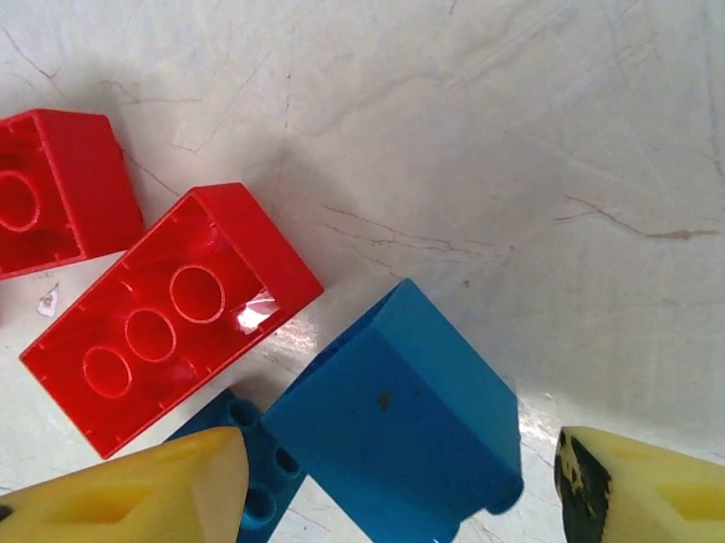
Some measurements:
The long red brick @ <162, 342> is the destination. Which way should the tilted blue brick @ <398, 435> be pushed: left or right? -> left
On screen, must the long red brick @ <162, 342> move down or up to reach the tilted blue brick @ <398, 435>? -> down
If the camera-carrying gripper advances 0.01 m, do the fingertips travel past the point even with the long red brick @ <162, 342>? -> Nope.
